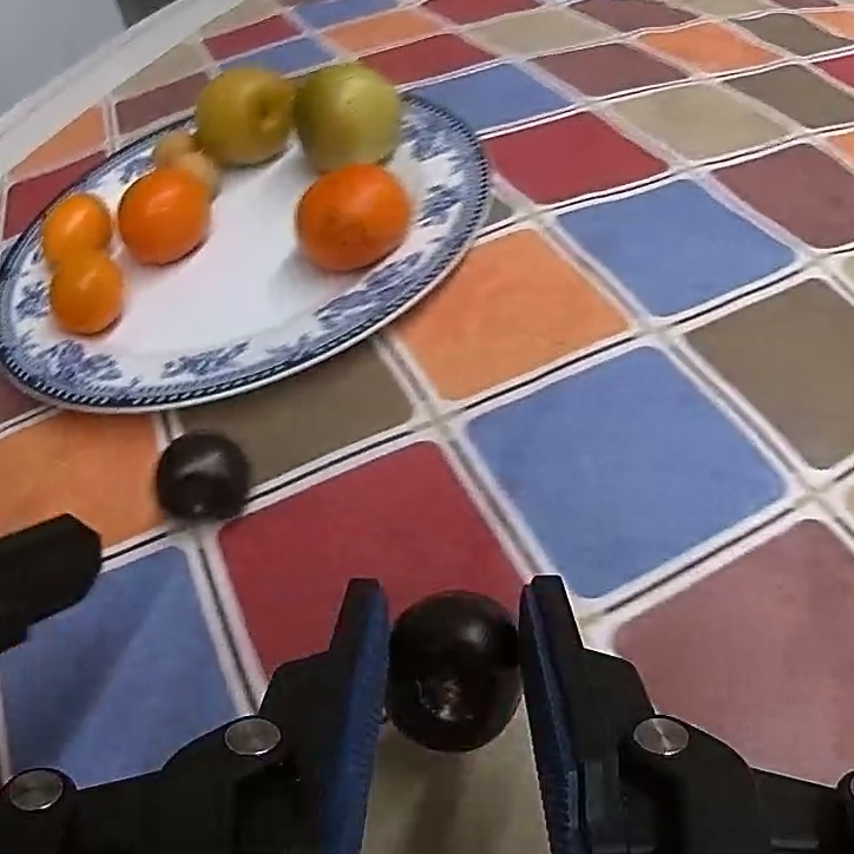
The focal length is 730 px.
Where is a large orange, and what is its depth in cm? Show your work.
Location: (354, 217)
Edge pixels: (298, 238), (407, 196)
Size in the image = √((407 − 298)² + (238 − 196)²) = 117 px
Physical size ≈ 4.1 cm
Distance from the camera = focal length × physical size ÷ size in the image = 730 × 4.1 ÷ 117 = 25.6 cm
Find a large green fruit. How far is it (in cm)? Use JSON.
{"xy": [347, 116], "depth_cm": 27.9}
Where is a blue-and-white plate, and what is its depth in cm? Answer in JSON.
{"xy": [242, 313], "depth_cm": 25.3}
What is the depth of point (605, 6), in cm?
44.7
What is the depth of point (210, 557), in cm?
18.9
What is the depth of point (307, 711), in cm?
8.4
